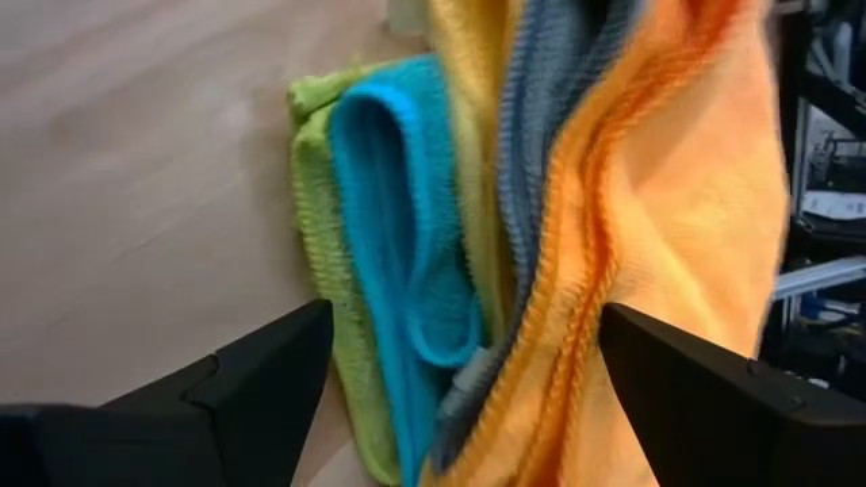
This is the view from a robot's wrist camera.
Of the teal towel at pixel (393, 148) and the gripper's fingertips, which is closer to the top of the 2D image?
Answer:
The teal towel at pixel (393, 148).
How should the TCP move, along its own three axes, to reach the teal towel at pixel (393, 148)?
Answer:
Left 0.021 m / up 0.041 m / forward 0.019 m.
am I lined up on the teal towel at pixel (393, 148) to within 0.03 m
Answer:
No.
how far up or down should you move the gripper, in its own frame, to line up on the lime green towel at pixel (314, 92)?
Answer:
Up 0.054 m.
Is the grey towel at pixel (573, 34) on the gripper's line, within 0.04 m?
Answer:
No.
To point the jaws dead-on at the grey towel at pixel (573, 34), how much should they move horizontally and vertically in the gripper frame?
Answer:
Right 0.024 m / up 0.068 m.
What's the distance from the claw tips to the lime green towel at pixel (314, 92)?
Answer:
0.071 m.
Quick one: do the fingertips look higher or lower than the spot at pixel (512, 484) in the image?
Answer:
Higher.
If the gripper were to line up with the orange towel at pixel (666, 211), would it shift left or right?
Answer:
Right.
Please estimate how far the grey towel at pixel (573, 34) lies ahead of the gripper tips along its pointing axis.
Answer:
0.023 m.
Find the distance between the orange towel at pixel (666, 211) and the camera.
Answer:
0.135 m.
